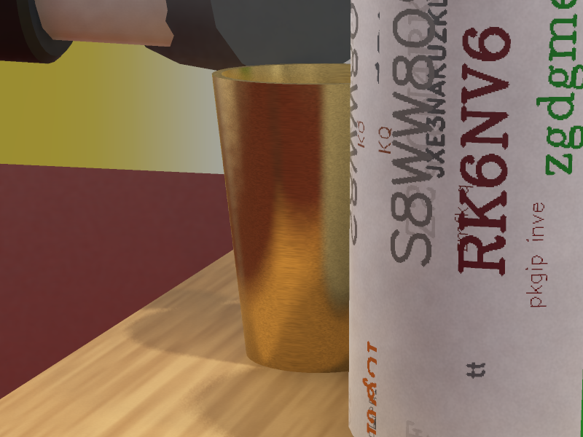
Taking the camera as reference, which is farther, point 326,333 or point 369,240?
point 326,333

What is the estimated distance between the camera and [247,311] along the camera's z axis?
49.1cm

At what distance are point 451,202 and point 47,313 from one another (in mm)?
3238

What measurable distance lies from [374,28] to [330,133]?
88 millimetres

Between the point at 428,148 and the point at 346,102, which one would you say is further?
the point at 346,102

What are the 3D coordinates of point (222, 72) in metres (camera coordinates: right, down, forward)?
(-0.022, -0.047, 0.491)

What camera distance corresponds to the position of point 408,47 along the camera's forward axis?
1.198 ft

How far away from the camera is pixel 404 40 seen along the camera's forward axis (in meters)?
0.366

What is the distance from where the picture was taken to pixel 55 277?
3889 mm

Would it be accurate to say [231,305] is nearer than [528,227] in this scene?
No

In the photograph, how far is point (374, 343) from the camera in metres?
0.388

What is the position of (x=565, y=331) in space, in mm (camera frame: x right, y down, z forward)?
(66, 27, 368)

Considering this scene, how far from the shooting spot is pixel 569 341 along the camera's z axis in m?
0.369

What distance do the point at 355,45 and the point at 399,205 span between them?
0.142 ft

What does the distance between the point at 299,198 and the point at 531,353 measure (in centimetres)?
11.9

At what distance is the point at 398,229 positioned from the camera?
0.375 meters

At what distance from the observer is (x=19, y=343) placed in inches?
129.59
